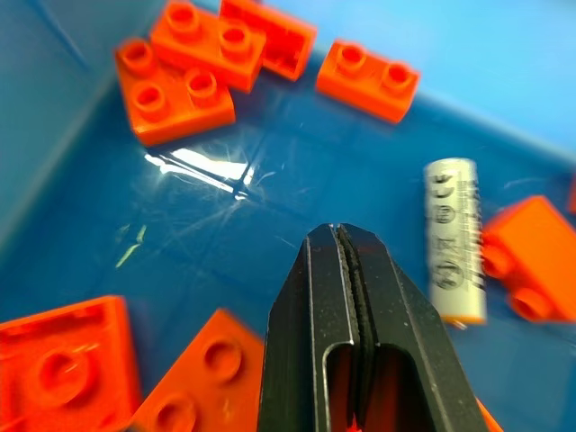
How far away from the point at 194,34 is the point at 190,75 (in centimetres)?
1.2

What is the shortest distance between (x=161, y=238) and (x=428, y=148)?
0.100m

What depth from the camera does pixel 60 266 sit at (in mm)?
107

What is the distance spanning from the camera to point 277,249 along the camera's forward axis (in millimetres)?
116

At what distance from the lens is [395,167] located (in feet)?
0.421

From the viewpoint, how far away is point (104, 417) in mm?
85

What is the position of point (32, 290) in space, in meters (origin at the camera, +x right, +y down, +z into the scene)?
(-0.075, 0.022, 0.105)

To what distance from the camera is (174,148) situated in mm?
122

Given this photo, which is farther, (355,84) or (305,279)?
(355,84)

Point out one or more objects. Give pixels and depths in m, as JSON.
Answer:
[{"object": "orange brick", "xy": [532, 257], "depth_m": 0.104}]

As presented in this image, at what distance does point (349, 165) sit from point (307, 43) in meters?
0.044

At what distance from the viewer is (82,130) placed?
120 mm

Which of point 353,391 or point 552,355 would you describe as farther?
point 552,355

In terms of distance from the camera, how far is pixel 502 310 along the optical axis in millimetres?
113

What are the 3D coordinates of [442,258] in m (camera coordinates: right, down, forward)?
(0.049, 0.013, 0.109)

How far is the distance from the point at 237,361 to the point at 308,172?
0.219ft

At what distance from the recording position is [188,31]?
0.361 feet
